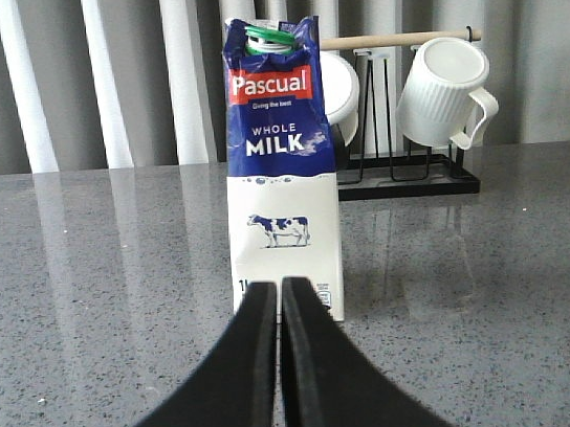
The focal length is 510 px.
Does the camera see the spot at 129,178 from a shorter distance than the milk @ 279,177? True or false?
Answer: false
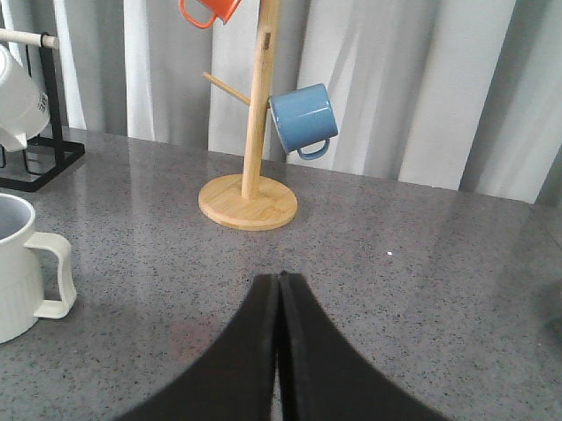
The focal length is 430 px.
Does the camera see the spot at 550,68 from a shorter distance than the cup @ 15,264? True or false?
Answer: false
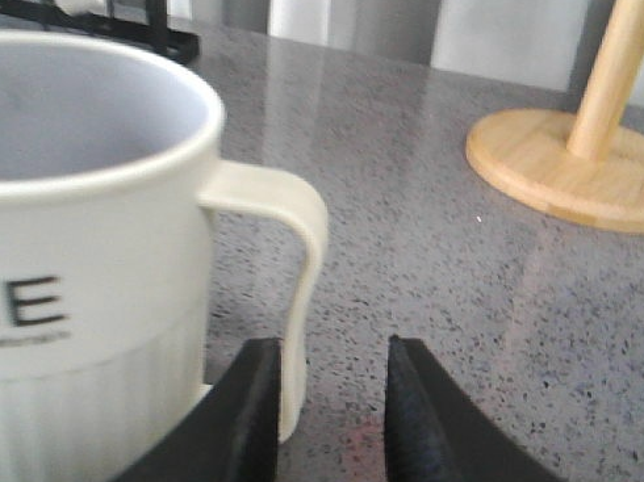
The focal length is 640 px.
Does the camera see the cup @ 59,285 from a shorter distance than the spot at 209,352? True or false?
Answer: true
